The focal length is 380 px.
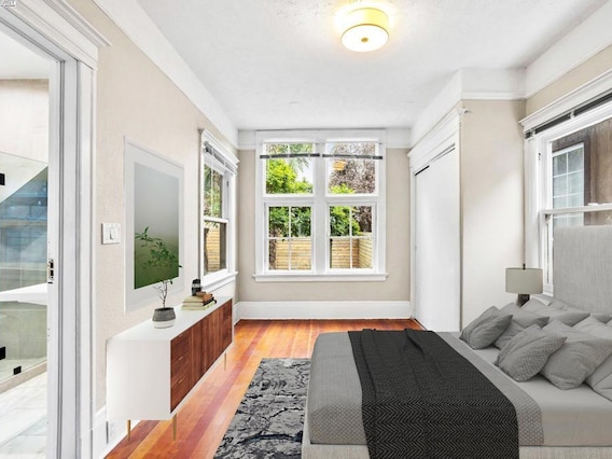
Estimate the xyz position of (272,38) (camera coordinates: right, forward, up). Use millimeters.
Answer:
(-273, 3085, 1555)

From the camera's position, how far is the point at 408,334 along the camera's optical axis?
9.15 feet

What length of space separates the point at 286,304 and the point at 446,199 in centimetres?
287

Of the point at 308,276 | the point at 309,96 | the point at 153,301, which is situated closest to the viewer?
the point at 153,301

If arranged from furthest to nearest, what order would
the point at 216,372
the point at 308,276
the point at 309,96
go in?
the point at 308,276
the point at 309,96
the point at 216,372

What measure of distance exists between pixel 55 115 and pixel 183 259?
176 centimetres

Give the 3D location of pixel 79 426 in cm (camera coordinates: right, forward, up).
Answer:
(-120, 206, -105)

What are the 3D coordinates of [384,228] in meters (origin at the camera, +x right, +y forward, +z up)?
(1.19, 5.69, 0.01)

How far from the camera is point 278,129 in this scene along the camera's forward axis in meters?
5.71

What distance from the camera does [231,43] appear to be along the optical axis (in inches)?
125

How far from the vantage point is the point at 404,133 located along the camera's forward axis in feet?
18.6

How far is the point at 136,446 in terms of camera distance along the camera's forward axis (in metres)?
2.33

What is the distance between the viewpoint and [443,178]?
4.26 m

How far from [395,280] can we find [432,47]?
3.45 m

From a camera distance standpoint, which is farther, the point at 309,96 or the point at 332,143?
the point at 332,143

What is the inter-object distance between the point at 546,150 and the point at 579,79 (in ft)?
2.25

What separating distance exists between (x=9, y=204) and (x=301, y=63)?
2.73 metres

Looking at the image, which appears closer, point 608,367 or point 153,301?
point 608,367

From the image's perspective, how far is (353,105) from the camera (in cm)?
463

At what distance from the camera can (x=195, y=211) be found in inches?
156

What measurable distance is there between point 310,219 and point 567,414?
4387 millimetres

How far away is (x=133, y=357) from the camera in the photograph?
229 cm

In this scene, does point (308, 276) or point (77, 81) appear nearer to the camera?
point (77, 81)
